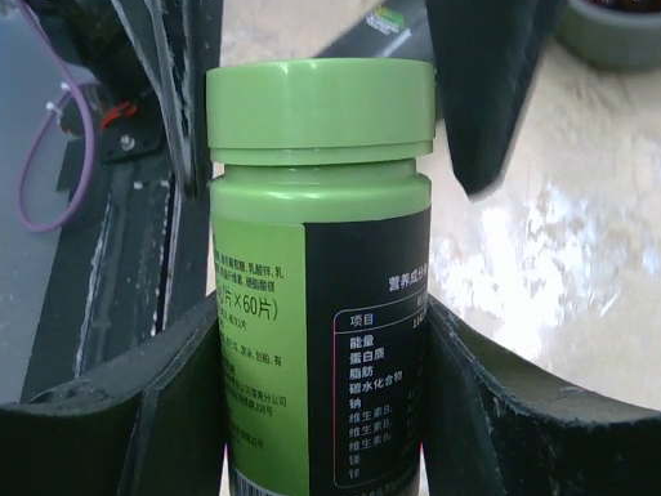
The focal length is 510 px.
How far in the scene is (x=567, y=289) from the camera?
32.4cm

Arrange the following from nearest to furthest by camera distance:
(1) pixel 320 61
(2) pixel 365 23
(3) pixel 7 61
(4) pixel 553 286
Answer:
(1) pixel 320 61
(4) pixel 553 286
(2) pixel 365 23
(3) pixel 7 61

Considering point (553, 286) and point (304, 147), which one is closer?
point (304, 147)

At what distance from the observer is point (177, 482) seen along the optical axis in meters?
0.09

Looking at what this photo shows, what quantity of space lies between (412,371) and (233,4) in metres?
0.57

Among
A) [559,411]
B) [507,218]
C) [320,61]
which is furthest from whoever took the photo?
[507,218]

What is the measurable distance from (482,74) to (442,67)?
2.0cm

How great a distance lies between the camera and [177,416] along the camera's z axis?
87 millimetres

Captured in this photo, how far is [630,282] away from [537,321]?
62mm

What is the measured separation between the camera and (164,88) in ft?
0.33

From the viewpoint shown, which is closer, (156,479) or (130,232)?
(156,479)

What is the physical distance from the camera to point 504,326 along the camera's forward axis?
324 mm

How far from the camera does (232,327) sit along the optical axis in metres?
0.10

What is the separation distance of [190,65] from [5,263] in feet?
1.52

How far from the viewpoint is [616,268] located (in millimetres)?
321

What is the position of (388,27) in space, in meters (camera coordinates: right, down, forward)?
(0.047, -0.180, 0.409)

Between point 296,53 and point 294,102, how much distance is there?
1.488ft

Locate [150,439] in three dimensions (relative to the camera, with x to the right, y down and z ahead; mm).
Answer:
(-26, 28, 74)

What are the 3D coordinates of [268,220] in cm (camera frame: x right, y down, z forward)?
(-1.1, -0.5, 9.2)

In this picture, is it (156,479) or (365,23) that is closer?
(156,479)

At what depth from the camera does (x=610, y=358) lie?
0.30 metres

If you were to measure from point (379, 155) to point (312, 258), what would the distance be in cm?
2.2

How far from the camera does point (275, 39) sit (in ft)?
1.72
